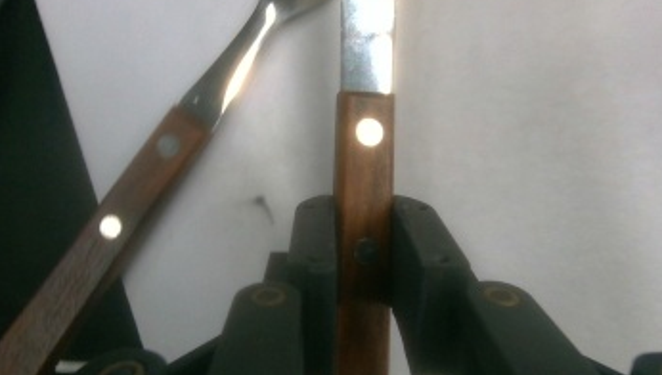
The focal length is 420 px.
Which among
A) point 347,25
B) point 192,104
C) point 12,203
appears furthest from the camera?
point 12,203

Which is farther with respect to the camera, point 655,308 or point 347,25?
point 655,308

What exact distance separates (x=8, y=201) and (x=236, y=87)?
119 millimetres

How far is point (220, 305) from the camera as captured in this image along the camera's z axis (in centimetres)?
12.5

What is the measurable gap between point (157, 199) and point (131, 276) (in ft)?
0.087

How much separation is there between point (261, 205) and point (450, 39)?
0.080m

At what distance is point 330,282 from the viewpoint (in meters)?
0.068

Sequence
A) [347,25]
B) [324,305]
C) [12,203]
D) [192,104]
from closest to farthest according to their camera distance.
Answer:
[324,305] → [347,25] → [192,104] → [12,203]

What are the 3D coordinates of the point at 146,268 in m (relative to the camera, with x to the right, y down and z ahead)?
(-0.055, 0.024, 0.123)

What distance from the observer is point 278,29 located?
5.10 inches

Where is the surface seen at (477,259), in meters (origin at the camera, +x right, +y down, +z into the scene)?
(0.047, 0.023, 0.133)

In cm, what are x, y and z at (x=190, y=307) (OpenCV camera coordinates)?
(-4.2, 3.6, 12.4)

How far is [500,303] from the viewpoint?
0.065 metres

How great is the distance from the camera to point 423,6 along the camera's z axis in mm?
134

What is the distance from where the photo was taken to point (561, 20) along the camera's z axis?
0.139 m

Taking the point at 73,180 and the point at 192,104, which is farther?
the point at 73,180

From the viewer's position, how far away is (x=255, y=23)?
128 millimetres

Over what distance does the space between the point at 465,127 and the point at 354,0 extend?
2.45 inches

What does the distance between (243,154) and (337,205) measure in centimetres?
5.0

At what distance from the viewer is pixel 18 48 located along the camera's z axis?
0.176 m

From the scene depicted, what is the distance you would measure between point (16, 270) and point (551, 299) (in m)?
0.207

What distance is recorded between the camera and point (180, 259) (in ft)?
0.407

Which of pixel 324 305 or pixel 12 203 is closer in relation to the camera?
pixel 324 305
